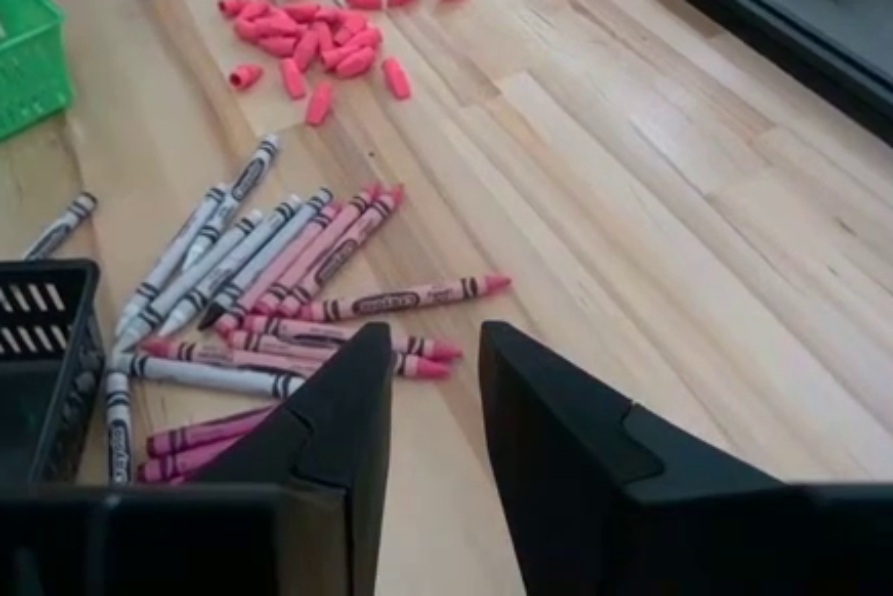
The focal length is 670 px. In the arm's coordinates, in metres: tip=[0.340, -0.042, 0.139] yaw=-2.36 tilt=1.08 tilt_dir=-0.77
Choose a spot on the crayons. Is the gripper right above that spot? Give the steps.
Crayons: at (265, 287)
Going straight down, the gripper lands at: (434, 584)
Gap right in the picture ≈ -0.069 m
Gap up in the picture ≈ 0.119 m
Picture right, in the arm's axes = (cos(yaw), sin(yaw)) = (cos(-2.36), sin(-2.36)) = (-0.710, -0.704)
Picture up, in the arm's axes = (-sin(yaw), cos(yaw)) = (0.704, -0.710)
Move = gap right × picture right + gap up × picture up = -0.069 × (-0.710, -0.704) + 0.119 × (0.704, -0.710) = (0.133, -0.036) m
New position = tip + move = (0.340, -0.042) + (0.133, -0.036) = (0.473, -0.078) m
Length of the move = √(0.133² + (-0.036)²) = 0.138 m
Lined up (within 0.02 m)? 0.138 ≥ 0.02, so no
